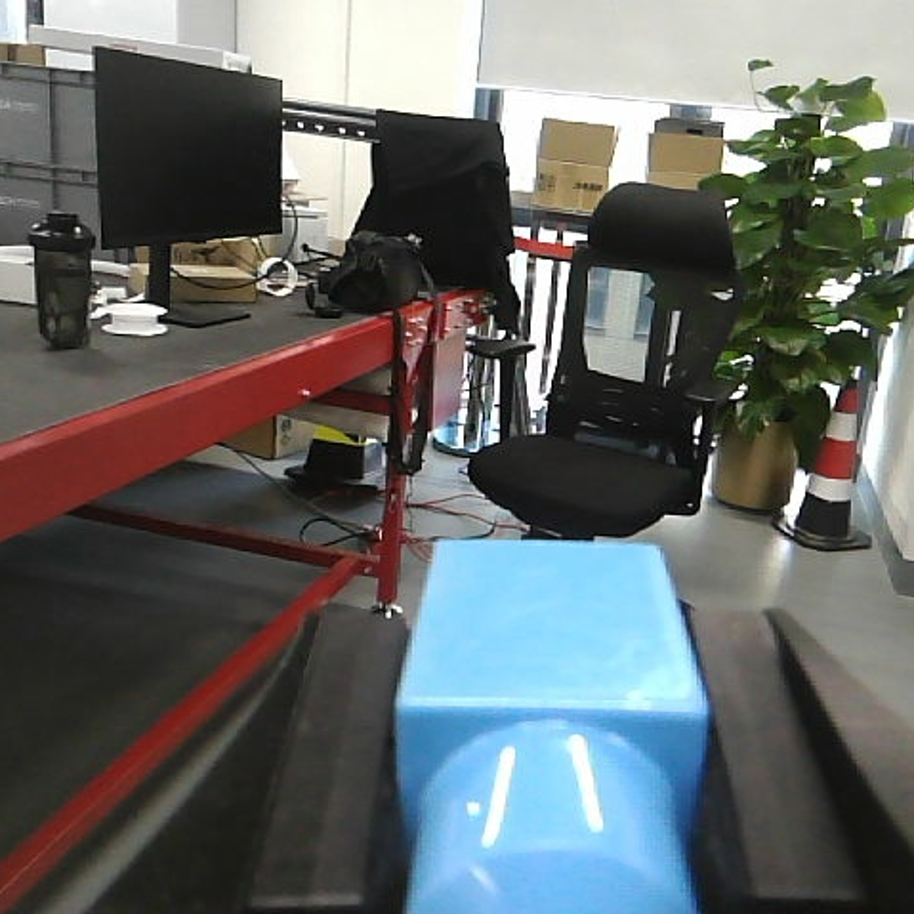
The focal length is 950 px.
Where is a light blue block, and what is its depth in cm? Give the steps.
Position in the image: (554, 655)
Opposite edges: (395, 727), (708, 727)
Apparent span = 708 - 395 = 313 px
Real span ≈ 2.8 cm
Distance = focal length · real span / apparent span = 950 · 2.8 / 313 = 8.5 cm
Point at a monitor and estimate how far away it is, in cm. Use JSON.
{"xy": [186, 149], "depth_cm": 185.3}
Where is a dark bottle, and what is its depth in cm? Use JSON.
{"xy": [63, 279], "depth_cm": 140.7}
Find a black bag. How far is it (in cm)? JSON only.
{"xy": [376, 275], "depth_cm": 208.1}
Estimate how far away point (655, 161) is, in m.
3.559
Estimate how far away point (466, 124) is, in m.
2.562
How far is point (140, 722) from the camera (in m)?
1.885
